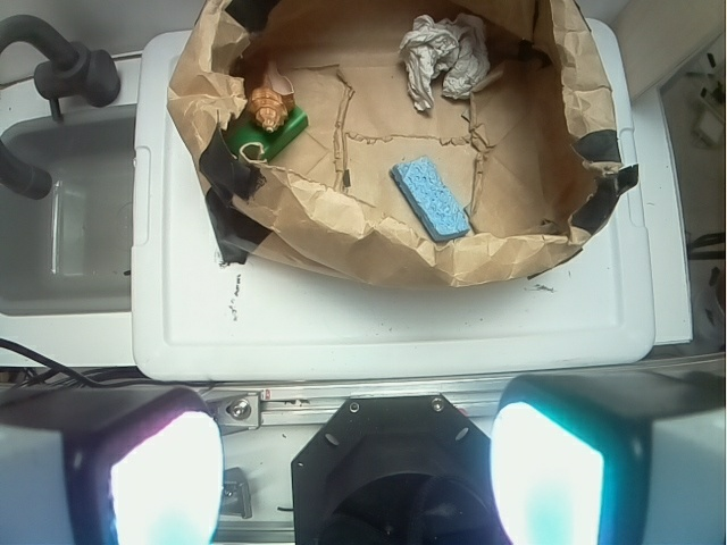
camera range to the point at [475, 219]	29cm
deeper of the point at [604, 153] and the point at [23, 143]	the point at [23, 143]
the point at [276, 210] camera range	19cm
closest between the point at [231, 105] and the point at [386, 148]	the point at [231, 105]
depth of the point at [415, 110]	30cm
